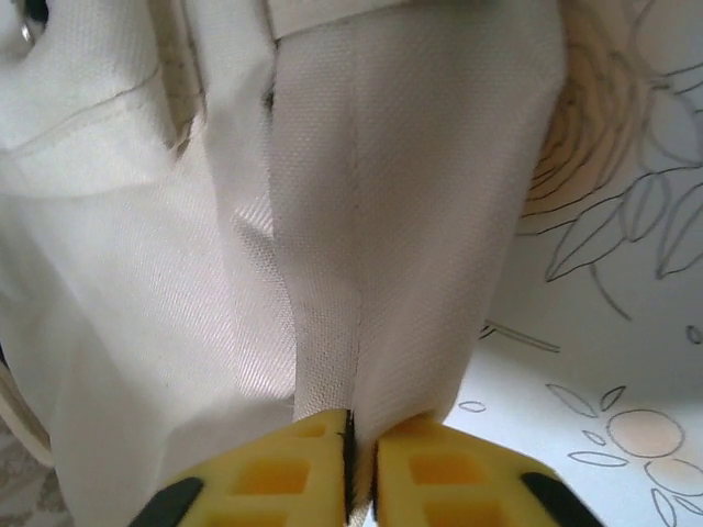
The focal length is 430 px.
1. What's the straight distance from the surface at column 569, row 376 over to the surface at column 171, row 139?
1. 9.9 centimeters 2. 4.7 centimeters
1
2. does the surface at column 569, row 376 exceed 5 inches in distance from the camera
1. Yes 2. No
2
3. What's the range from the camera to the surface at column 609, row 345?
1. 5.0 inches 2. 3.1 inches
2
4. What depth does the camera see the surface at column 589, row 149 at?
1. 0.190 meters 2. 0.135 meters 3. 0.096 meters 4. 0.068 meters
4
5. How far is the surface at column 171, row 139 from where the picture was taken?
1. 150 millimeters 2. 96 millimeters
2
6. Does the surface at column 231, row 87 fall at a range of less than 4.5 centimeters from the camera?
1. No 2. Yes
1
